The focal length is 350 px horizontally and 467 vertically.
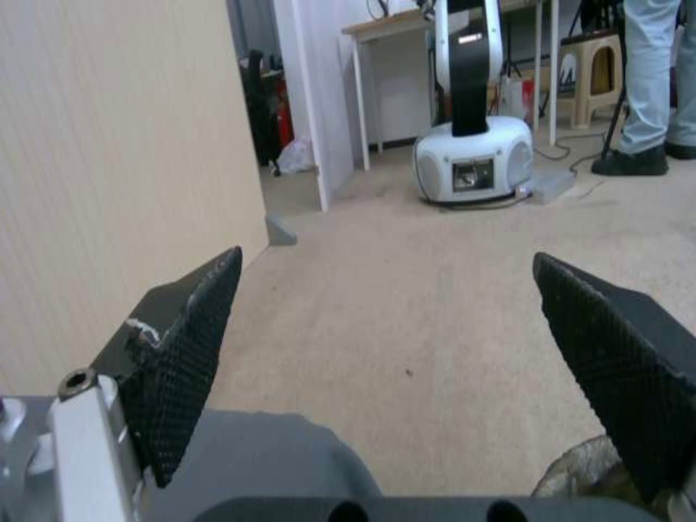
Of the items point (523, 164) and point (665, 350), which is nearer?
point (665, 350)

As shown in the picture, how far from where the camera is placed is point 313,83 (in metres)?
1.913

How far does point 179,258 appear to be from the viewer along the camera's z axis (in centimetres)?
114.4

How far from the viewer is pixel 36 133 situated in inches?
30.44

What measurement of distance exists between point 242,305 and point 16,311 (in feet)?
1.911

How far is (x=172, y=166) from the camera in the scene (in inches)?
44.42

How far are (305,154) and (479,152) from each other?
1.637 m

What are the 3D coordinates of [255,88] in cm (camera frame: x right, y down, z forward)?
(-80.5, -115.4, 305.1)

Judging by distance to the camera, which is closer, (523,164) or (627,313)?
(627,313)

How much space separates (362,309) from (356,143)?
1.743 m

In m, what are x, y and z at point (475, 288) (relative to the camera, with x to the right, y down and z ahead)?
(0.364, 0.047, 1.024)

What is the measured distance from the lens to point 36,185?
77.0 centimetres

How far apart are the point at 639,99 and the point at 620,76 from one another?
935 millimetres

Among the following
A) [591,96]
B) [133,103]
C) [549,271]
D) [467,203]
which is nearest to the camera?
[549,271]

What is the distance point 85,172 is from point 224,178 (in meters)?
0.527

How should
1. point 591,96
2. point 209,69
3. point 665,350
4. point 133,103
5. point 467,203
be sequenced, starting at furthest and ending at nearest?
point 591,96 > point 467,203 > point 209,69 > point 133,103 > point 665,350

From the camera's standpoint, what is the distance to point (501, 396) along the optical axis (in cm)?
68.5

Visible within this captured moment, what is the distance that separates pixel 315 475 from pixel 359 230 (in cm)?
135.1

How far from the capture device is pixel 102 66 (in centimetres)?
91.6

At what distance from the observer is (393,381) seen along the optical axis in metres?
0.777

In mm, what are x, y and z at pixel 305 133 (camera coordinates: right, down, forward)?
(-353, -813, 2903)

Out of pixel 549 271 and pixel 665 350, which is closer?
pixel 665 350

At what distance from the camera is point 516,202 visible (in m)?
1.490
